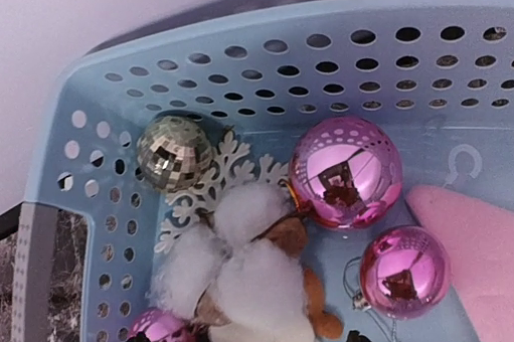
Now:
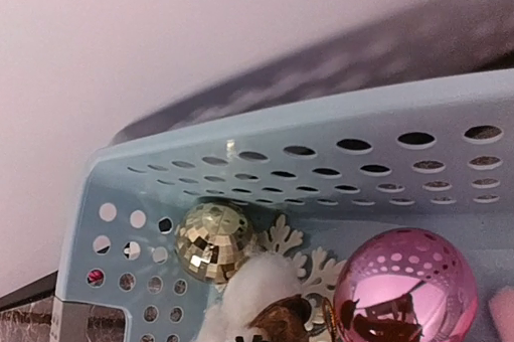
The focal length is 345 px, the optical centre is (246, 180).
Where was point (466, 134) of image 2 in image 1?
[397, 34]
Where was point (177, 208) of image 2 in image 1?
[134, 125]
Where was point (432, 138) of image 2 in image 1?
[374, 36]
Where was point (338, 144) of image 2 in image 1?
[306, 40]
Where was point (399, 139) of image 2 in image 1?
[352, 35]
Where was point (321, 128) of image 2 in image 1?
[298, 23]
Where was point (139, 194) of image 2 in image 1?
[104, 107]
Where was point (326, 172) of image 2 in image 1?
[286, 72]
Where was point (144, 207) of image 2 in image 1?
[108, 119]
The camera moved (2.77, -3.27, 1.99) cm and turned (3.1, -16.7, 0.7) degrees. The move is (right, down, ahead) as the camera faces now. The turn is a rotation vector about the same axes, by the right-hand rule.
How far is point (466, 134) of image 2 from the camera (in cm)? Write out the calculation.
Same point in image 1: (397, 34)
Lens distortion: too large to triangulate
Depth by eye ≈ 6.2 cm
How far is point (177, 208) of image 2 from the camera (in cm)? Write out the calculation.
Same point in image 1: (134, 125)
Lens distortion: small
Without the rotation = (134, 125) rotated by (-3.1, 16.7, -0.7) degrees = (238, 147)
Disparity in x = 238 − 177 = 61 px
Pixels from centre = 238 − 246 = -8 px
Depth = (focal length × move right − pixels from centre × move ahead) / disparity = (345 × 2.77 − (-8) × 1.99) / 61 = (955.65 − (-15.92)) / 61 = 971.57 / 61 = 15.9 cm
